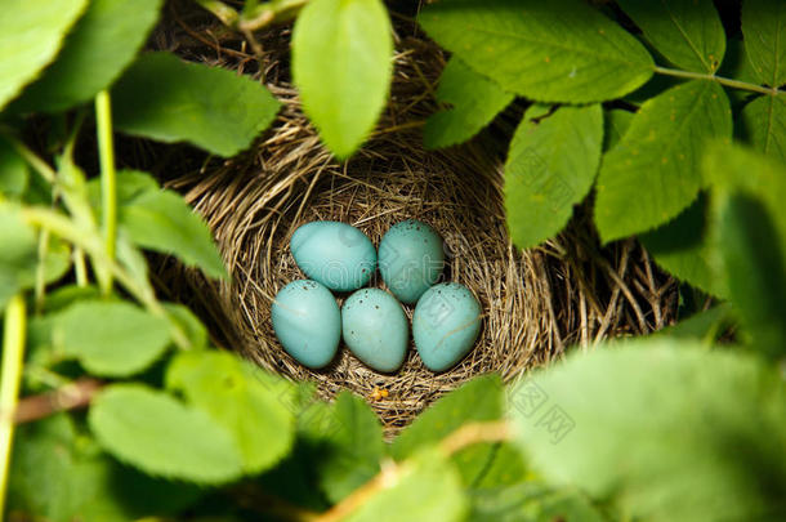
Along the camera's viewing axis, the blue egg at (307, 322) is 22.4 centimeters out.
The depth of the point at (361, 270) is 24.6 centimeters.
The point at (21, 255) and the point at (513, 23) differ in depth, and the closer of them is the point at (21, 255).
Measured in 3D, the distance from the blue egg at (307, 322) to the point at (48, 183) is 10.6 centimeters.
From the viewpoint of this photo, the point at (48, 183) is 12.8 centimeters away.
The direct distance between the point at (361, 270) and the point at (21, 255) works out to 14.4 centimeters.
